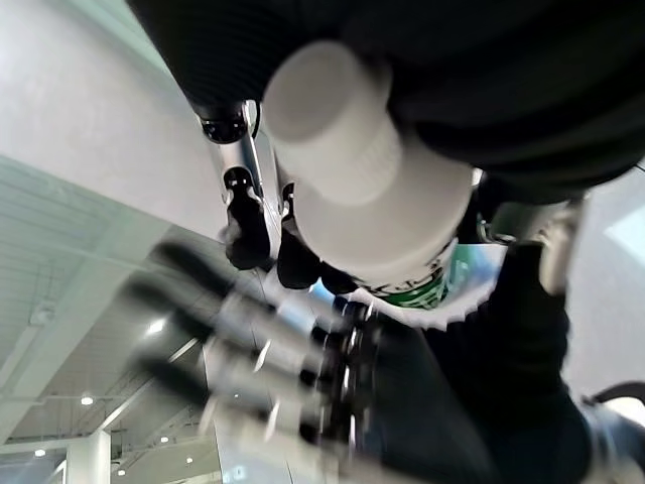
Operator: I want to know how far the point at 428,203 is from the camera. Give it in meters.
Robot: 0.073 meters
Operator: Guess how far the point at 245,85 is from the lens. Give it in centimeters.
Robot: 6.5 centimeters
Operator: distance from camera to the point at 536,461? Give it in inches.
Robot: 4.6 inches
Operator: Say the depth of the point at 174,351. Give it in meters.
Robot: 0.127 meters
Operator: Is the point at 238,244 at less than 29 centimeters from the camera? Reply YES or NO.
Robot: YES
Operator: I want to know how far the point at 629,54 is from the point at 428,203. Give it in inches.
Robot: 1.5 inches
